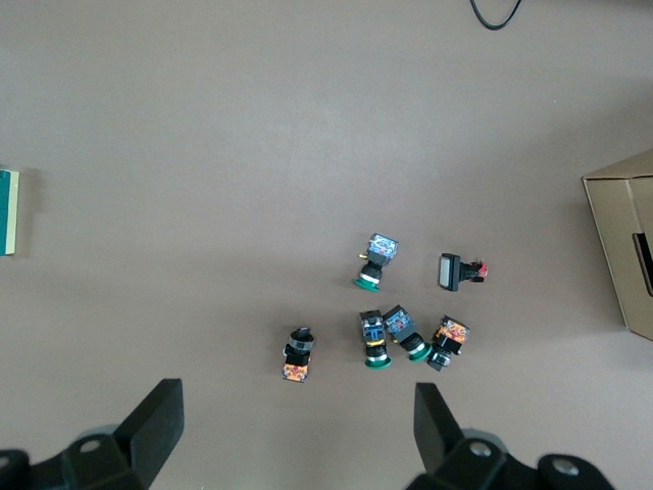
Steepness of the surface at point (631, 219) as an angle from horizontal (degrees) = 86
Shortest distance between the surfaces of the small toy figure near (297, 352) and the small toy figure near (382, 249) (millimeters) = 96
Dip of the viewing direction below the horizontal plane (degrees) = 83
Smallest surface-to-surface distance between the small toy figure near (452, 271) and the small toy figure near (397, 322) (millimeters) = 62
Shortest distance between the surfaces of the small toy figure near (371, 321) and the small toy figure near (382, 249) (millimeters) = 34
